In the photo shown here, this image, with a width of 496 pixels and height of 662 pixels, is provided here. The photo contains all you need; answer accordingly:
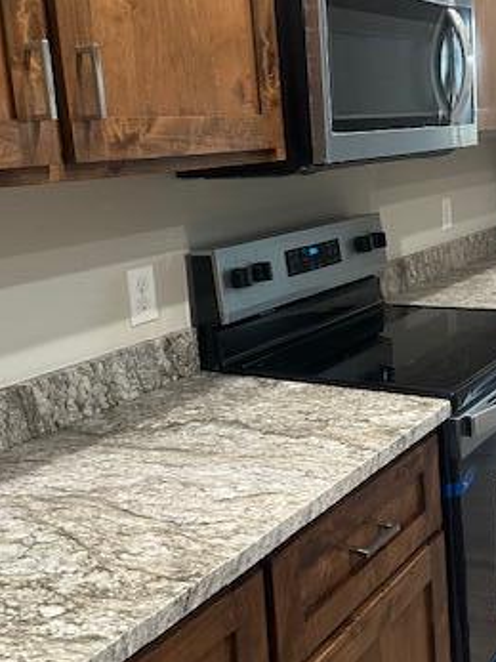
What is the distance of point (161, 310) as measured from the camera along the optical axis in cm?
177

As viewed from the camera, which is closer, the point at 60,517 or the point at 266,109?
the point at 60,517

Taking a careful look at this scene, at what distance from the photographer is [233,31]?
143 centimetres

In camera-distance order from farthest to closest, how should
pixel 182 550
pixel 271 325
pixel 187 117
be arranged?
pixel 271 325, pixel 187 117, pixel 182 550

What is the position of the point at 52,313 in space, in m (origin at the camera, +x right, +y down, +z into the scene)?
(-0.35, -0.03, 1.55)

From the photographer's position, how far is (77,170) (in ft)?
3.93

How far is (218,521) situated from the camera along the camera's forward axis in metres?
1.12

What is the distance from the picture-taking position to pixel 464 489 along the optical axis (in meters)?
1.56

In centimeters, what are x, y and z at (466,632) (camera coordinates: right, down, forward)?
(40, 55, 161)

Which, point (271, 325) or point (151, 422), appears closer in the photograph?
point (151, 422)

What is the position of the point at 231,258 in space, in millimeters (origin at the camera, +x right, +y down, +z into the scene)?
(-34, -155, 1832)

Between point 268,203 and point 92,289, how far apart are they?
0.61 metres

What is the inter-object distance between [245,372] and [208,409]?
24 centimetres

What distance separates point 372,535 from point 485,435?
38 cm

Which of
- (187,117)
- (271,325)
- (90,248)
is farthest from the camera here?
(271,325)

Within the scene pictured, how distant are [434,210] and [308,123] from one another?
54.8 inches

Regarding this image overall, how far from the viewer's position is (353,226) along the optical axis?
2.23 meters

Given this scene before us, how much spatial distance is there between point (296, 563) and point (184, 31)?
813 millimetres

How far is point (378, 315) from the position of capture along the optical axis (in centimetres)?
226

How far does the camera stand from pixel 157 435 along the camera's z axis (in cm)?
146

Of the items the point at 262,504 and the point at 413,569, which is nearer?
the point at 262,504

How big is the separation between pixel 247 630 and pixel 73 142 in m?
0.67

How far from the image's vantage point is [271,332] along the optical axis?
194cm
